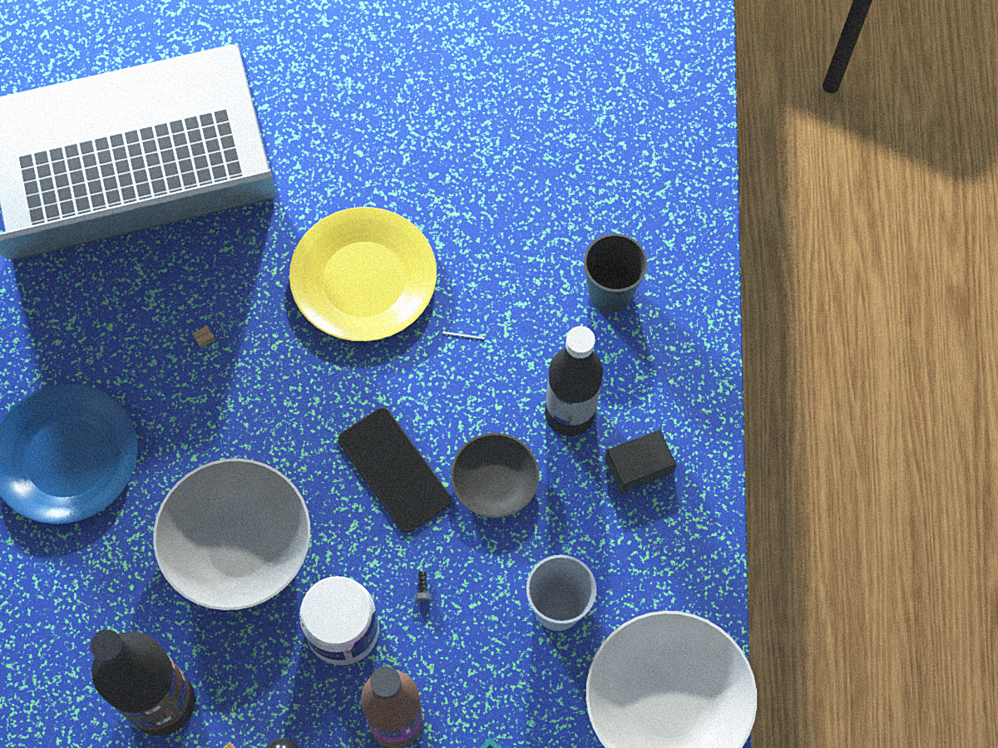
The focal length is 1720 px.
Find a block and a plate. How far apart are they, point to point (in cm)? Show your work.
Block: pixel (640, 461), depth ≈ 198.4 cm
Plate: pixel (363, 273), depth ≈ 209.9 cm
Difference in the image plane ≈ 39.7 cm
Depth difference = 209.9 - 198.4 = 11.5 cm
Distance = √(difference in the image plane² + depth difference²) = √(39.7² + 11.5²) = 41.3 cm
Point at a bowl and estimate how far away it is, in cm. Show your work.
Position in the image: (495, 474)
Edges: (451, 474), (538, 474)
Size in pixels = 538 - 451 = 87 px
True size ≈ 10.1 cm
Depth = focal length · true size / size in pixels = 1720 · 10.1 / 87 = 199.7 cm
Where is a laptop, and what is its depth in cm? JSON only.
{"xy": [128, 152], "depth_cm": 214.6}
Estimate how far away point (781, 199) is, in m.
2.828
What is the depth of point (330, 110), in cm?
218.4
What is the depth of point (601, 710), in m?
1.889
